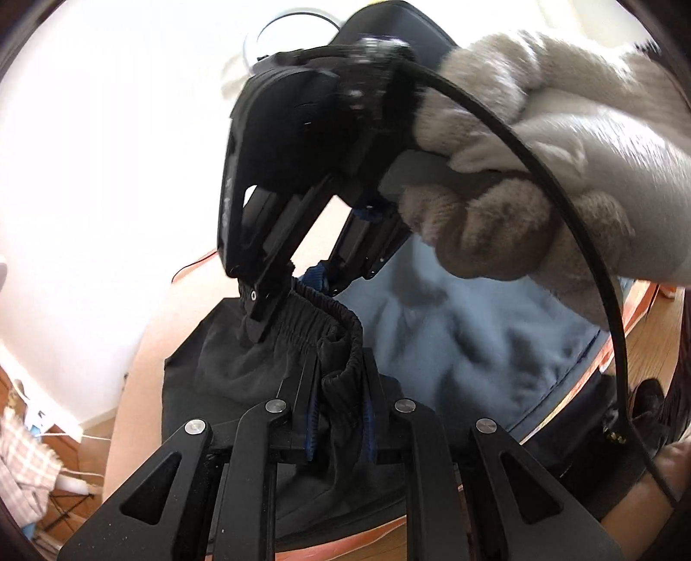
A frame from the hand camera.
lens-to-spot at <124, 184> distance: 47.4 cm
lens-to-spot at <286, 400> distance: 7.9 cm
lens-to-spot at <218, 433> distance: 6.5 cm
lens-to-spot at <167, 304> distance: 48.5 cm
lens-to-spot at <460, 295> distance: 22.0 cm
lens-to-spot at <143, 183> distance: 49.6 cm
distance between the spot at <460, 295> and the spot at <218, 433>: 21.3 cm
